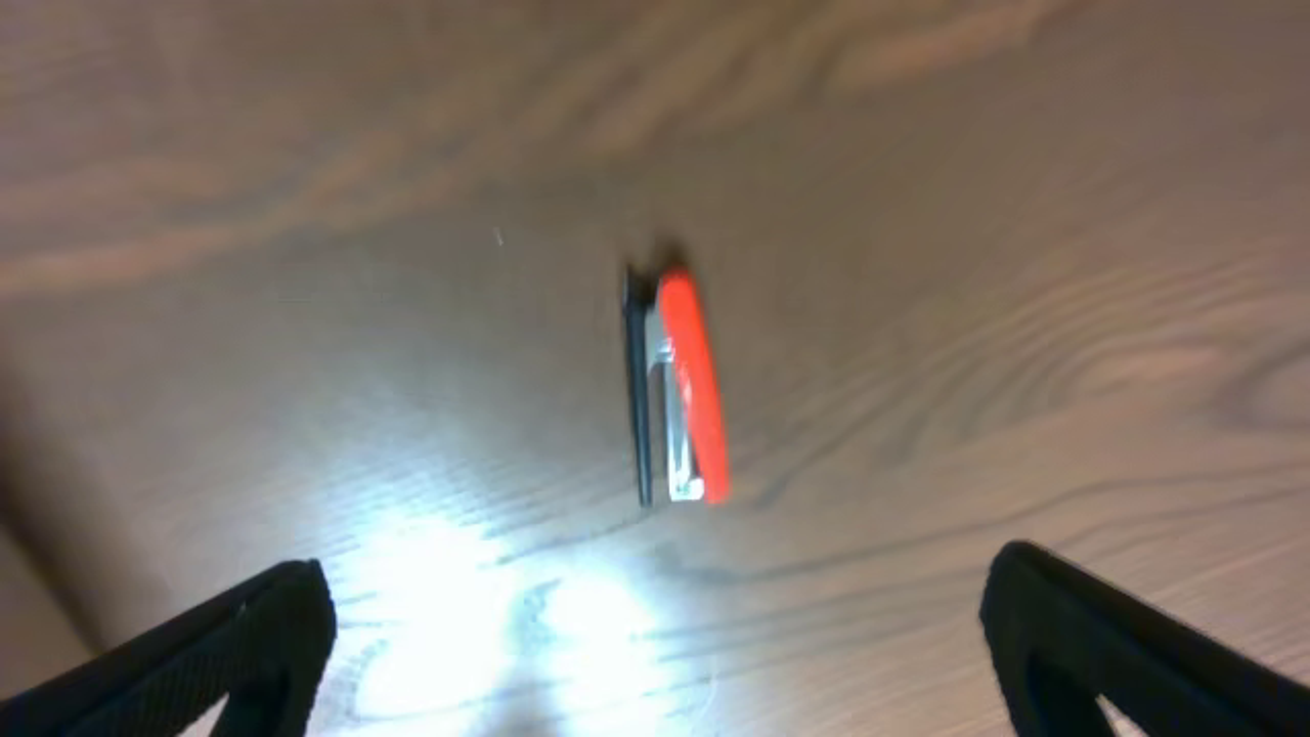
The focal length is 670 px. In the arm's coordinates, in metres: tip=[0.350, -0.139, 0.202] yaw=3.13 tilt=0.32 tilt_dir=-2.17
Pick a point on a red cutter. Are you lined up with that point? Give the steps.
Red cutter: at (666, 338)
Where the gripper would land: (568, 368)
Offset right in the image ≈ 0.041 m
Offset up in the image ≈ 0.014 m
Image right, in the arm's axes = (cos(yaw), sin(yaw)) = (cos(3.13), sin(3.13)) = (-1.000, 0.012)
Image up, in the arm's axes = (-sin(yaw), cos(yaw)) = (-0.012, -1.000)
Move = offset right × image right + offset up × image up = 0.041 × (-1.000, 0.012) + 0.014 × (-0.012, -1.000) = (-0.041, -0.014) m
New position = tip + move = (0.350, -0.139) + (-0.041, -0.014) = (0.309, -0.153) m
Distance to move = √((-0.041)² + (-0.014)²) = 0.043 m
Lined up (within 0.02 m)? 0.043 ≥ 0.02, so no
